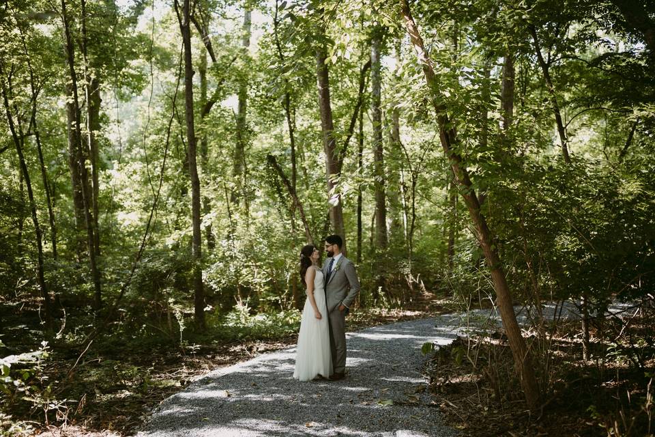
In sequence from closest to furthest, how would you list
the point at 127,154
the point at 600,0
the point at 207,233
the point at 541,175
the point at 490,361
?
the point at 541,175, the point at 490,361, the point at 600,0, the point at 207,233, the point at 127,154

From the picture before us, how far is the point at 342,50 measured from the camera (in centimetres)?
514

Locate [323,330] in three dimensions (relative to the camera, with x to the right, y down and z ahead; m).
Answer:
(-0.06, 1.53, 6.45)

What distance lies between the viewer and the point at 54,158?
21.0m

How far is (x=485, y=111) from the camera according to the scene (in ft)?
14.7

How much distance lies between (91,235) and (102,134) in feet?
20.9

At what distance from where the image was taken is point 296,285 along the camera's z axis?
13758 millimetres

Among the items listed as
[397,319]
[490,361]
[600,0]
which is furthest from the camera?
[397,319]

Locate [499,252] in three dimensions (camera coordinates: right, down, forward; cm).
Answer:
(181, 36, 494)

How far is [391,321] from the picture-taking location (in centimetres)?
1226

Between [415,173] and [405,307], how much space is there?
33.3 feet

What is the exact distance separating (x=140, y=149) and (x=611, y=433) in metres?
23.9

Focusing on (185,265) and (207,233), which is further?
(207,233)

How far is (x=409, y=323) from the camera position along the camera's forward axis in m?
11.5

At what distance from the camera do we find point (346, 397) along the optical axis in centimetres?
565

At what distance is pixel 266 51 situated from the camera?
18250mm

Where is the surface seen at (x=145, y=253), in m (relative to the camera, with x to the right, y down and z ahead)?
(-4.11, 0.79, 10.62)

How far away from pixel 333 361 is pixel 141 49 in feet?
47.9

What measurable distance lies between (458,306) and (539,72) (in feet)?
25.0

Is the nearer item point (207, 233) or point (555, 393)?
point (555, 393)

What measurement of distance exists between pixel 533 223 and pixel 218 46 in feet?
59.6

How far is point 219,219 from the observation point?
1825 cm

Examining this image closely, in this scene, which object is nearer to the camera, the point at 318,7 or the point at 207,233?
the point at 318,7
